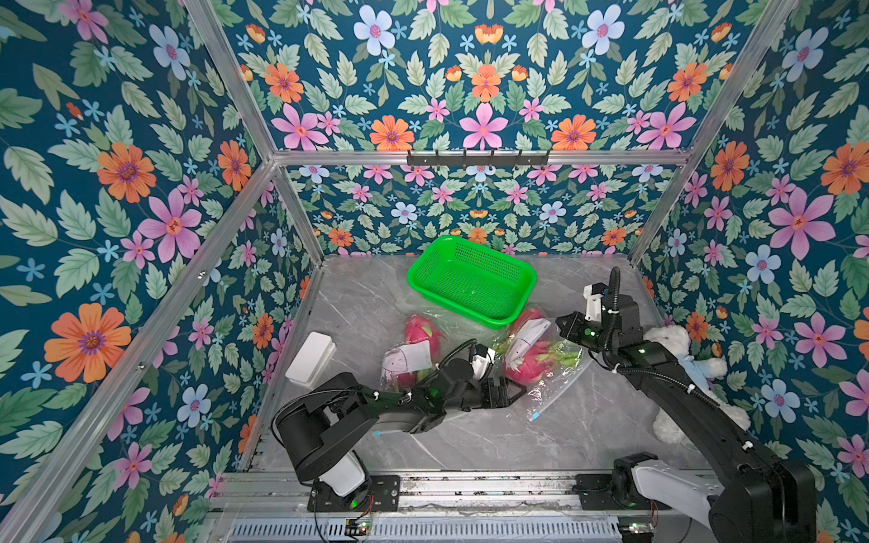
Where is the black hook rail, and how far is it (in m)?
(437, 160), 0.935 m
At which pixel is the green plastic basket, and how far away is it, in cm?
(478, 278), 115.5 cm
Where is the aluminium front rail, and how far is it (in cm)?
(237, 508), 73.6 cm
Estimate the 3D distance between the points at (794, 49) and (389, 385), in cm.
114.8
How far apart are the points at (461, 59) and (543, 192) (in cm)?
45.1
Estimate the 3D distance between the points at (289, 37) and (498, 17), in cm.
46.0
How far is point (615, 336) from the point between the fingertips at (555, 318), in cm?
21.6
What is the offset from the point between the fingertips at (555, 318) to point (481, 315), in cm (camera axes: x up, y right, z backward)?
-0.3, -17.7, -12.8
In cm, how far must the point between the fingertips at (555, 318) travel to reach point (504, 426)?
30.7
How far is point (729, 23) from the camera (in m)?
0.722
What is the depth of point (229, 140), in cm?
80.3
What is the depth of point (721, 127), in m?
0.860
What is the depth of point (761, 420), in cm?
75.7
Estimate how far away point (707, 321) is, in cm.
91.9
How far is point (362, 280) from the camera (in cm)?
116.2
